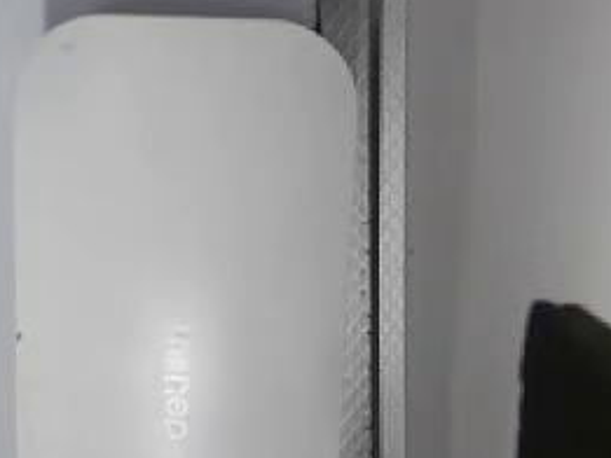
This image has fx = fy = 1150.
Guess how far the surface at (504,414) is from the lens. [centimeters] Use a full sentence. Measured from the camera, the surface at (504,414) is 26.1 centimeters away.
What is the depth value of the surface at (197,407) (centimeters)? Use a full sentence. The distance from the camera to the surface at (197,407) is 22.5 centimeters.
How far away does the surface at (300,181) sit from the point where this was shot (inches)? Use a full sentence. The surface at (300,181) is at a depth of 8.6 inches.
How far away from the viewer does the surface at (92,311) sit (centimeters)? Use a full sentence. The camera sees the surface at (92,311) at a depth of 22.0 centimeters.
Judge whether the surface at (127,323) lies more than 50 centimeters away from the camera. No
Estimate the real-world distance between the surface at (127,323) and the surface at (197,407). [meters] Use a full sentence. The distance from the surface at (127,323) to the surface at (197,407) is 0.021 meters.
